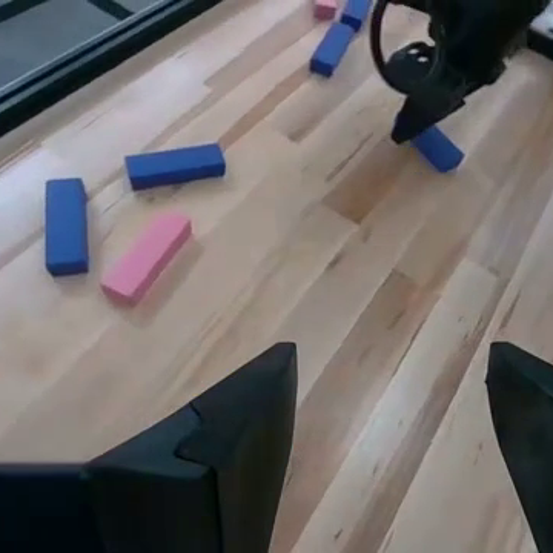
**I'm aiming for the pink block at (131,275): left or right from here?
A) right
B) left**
B) left

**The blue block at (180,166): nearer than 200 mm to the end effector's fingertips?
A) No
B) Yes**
A) No

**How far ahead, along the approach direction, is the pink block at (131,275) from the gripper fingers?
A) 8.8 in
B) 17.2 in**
A) 8.8 in

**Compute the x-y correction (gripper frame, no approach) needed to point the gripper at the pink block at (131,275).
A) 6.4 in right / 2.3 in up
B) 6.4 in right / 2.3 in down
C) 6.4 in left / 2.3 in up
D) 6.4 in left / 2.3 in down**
D) 6.4 in left / 2.3 in down

